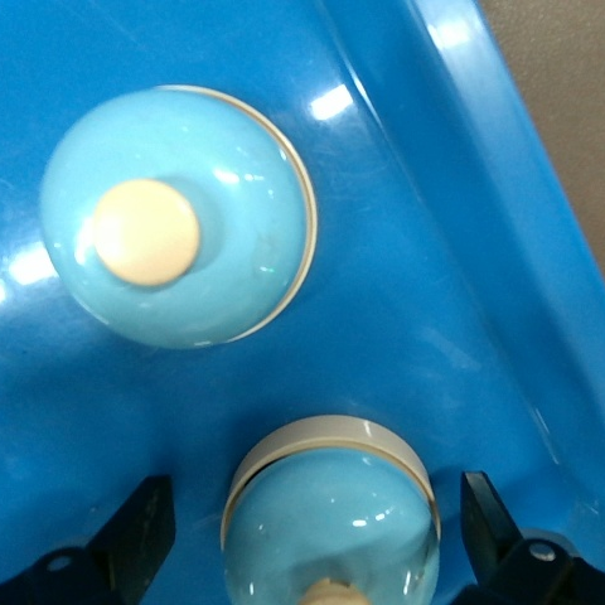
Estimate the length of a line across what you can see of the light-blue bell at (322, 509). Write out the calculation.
Actual size ≈ 6.0 cm
Edges: (223, 509), (437, 509)
Apparent size = 437 − 223 = 214 px
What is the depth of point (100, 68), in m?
0.124
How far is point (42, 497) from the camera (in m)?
0.148
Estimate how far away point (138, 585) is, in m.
0.124
